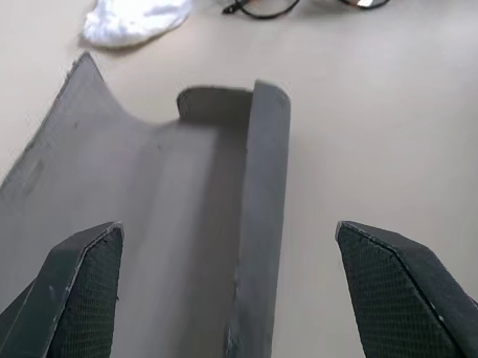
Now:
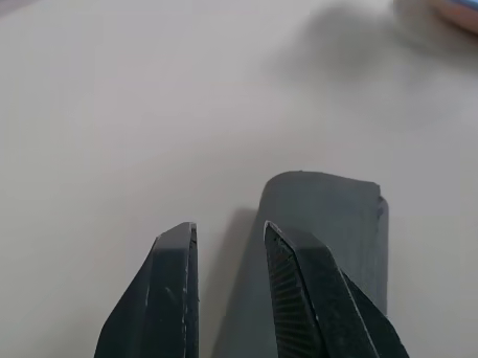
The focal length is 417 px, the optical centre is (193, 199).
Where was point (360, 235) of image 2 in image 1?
[266, 121]
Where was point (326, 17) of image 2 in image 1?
out of view
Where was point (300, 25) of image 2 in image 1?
out of view
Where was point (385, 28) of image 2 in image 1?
out of view
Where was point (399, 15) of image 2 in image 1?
out of view
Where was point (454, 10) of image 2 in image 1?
out of view
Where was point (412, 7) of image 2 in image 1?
out of view
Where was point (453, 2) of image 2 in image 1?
out of view
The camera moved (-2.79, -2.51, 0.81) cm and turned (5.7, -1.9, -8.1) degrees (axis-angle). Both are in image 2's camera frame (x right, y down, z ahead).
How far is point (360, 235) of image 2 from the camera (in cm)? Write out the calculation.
Match in image 1: (266, 121)
Lens distortion: small
Corrected for the turn = (266, 121) rotated by (-5.7, 1.9, 8.1) degrees = (287, 175)
Parallax in x = 287 - 360 = -73 px
Pixels from centre = 287 - 193 = 94 px
Depth = (focal length × move right - pixels from centre × move ahead) / parallax = (417 × (-2.79) - 94 × 0.81) / (-73) = (-1163.43 - 76.14) / (-73) = -1239.57 / (-73) = 17.0 cm
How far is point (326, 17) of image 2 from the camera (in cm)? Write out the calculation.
Match in image 1: out of view, so can't triangulate
Estimated depth ≈ 37.4 cm
